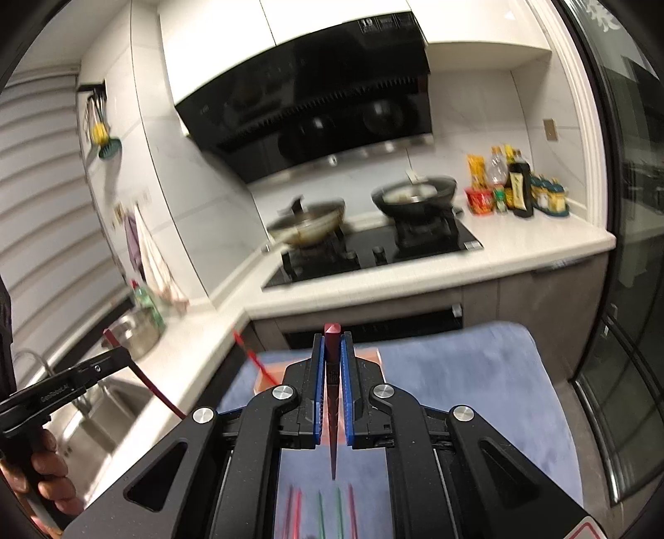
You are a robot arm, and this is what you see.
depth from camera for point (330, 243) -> 1011 millimeters
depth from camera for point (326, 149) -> 994 millimeters
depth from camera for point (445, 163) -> 1014 millimeters
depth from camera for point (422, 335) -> 772 millimeters
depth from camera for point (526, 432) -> 261 millimeters
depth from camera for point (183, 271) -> 810 millimeters
